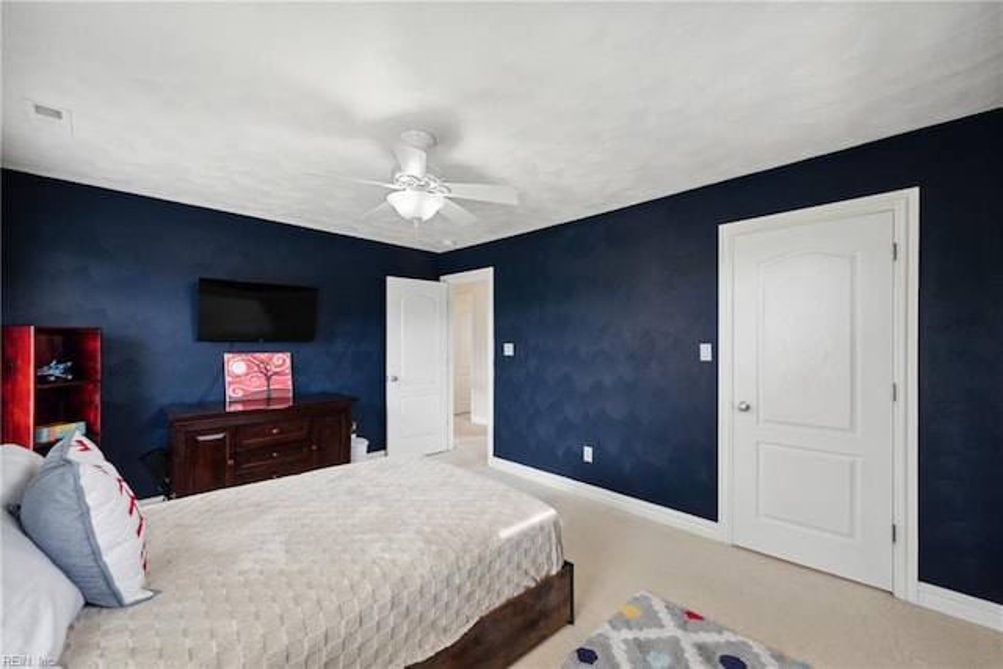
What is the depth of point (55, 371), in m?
2.799
